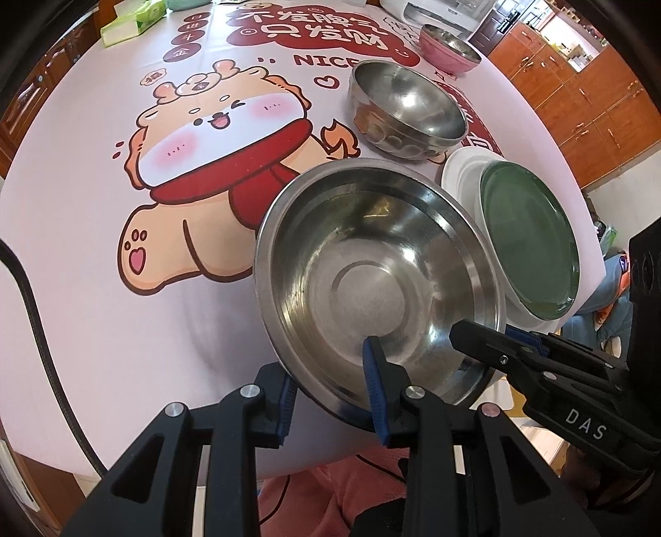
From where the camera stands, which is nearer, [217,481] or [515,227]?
[217,481]

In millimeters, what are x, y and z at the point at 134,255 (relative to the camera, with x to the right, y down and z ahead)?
(-137, -17, 140)

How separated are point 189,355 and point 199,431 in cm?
8.7

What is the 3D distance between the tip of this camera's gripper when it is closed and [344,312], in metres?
0.031

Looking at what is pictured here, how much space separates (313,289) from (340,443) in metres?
0.108

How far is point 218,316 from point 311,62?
303 millimetres

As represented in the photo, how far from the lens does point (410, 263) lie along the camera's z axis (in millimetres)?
177

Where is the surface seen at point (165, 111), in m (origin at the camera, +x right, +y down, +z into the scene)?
(-0.160, -0.165, 0.168)

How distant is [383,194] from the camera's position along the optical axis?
0.514 feet

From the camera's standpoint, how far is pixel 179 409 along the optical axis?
6.5 centimetres

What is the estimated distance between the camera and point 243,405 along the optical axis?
70mm

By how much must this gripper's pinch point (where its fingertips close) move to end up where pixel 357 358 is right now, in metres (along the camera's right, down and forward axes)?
(0.017, 0.012, 0.016)

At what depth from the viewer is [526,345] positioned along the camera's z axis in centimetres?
10.1

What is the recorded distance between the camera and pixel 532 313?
6.76 inches

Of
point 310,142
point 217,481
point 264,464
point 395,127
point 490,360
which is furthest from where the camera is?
point 310,142

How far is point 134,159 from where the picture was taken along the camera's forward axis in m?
0.152

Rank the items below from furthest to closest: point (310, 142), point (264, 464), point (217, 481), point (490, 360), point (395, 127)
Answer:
point (310, 142) → point (395, 127) → point (264, 464) → point (490, 360) → point (217, 481)

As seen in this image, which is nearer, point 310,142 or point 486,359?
point 486,359

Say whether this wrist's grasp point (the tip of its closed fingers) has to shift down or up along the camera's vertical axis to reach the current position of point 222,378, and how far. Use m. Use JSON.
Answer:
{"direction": "down", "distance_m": 0.026}

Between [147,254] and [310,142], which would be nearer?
[147,254]

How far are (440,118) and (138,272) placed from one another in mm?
282

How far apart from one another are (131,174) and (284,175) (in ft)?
0.439

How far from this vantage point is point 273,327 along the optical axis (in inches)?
3.74

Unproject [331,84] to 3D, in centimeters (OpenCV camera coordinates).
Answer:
(0.3, -21.6, 22.0)

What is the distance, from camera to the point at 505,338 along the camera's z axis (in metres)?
0.110

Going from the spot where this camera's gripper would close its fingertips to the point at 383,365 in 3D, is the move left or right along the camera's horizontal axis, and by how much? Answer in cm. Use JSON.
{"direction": "right", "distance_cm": 2.2}

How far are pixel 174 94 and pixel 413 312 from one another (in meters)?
0.310
